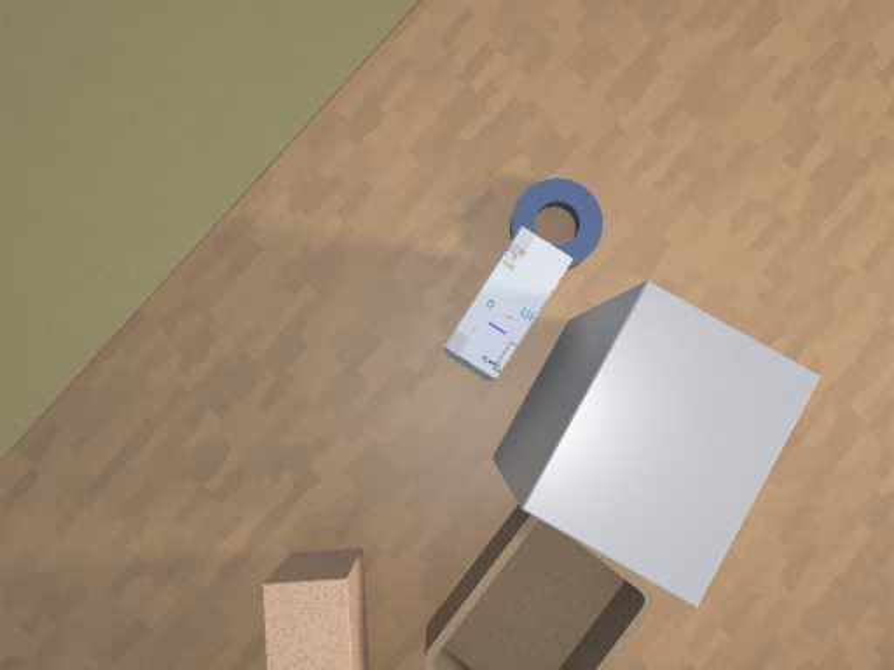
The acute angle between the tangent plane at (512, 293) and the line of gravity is 90°.
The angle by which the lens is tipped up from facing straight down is 3°.
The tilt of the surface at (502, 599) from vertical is 90°.
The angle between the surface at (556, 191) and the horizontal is 1°.
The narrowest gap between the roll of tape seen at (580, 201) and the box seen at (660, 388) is 3.6 centimetres.
